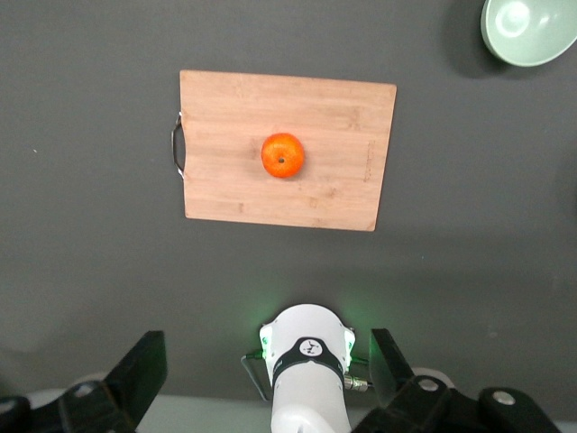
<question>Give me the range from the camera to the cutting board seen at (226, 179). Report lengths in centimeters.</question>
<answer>Approximately 58.2 centimeters</answer>
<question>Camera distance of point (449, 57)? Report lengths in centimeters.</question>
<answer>Approximately 52.2 centimeters</answer>
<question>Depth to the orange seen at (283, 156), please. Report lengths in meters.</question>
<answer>Approximately 0.511 meters</answer>
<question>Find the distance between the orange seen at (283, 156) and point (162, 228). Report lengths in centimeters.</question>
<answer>Approximately 26.8 centimeters</answer>
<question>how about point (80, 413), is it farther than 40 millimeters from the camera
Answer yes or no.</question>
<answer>Yes</answer>
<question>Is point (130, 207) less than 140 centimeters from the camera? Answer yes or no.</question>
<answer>Yes</answer>
